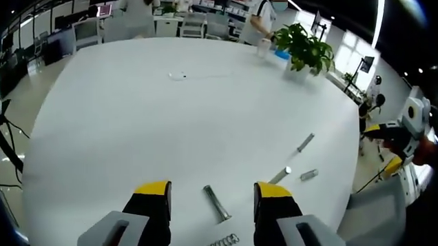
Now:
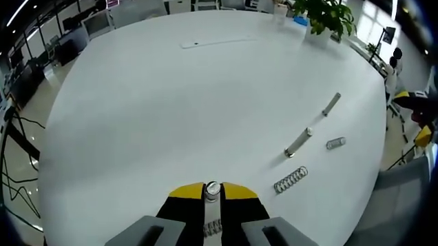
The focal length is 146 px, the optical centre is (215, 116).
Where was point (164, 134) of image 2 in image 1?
[157, 168]
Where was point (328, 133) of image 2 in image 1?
[302, 166]
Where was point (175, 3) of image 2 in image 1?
[163, 23]
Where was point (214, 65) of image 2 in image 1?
[201, 101]
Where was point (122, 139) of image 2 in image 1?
[115, 170]
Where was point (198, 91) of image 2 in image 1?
[187, 128]
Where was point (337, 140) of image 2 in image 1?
[310, 173]
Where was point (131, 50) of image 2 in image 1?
[120, 73]
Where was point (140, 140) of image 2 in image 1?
[134, 172]
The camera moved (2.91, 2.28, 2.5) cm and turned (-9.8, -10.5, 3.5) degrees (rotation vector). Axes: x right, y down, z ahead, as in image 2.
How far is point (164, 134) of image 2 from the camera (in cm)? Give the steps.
Same point in image 1: (157, 168)
Lens distortion: too large to triangulate
Depth ≈ 20.6 cm
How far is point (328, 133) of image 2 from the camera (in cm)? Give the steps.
Same point in image 1: (302, 166)
Lens distortion: too large to triangulate
Depth ≈ 21.8 cm
